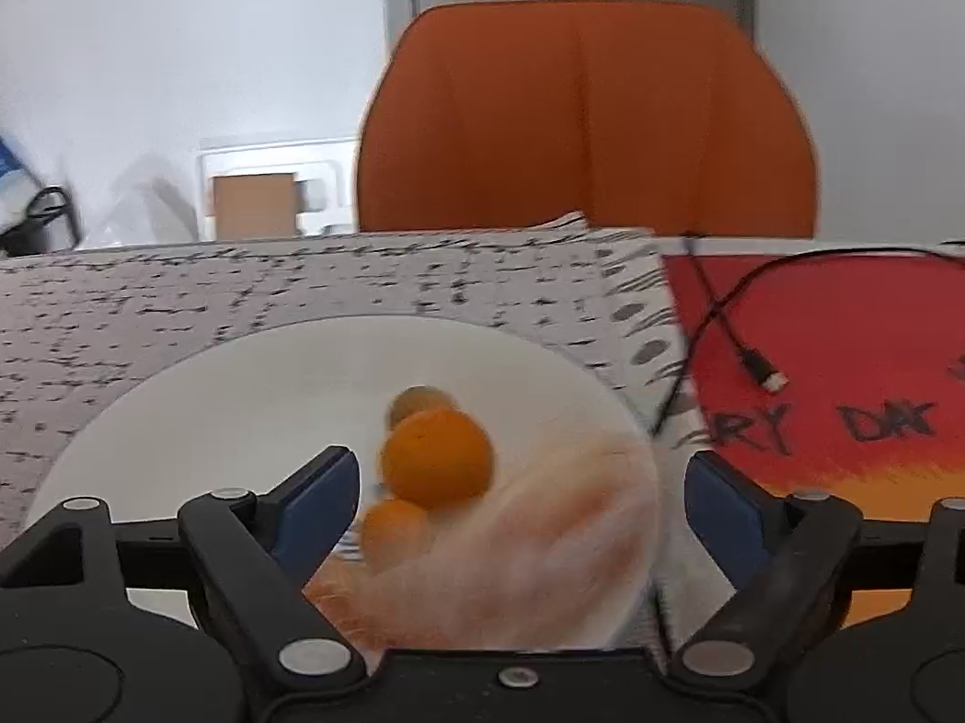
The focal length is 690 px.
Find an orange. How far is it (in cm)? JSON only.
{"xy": [440, 453], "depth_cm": 21.1}
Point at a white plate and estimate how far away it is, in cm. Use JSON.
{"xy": [260, 404], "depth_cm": 26.1}
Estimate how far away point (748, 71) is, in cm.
67.9
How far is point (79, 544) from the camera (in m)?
0.07
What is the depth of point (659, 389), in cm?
28.2
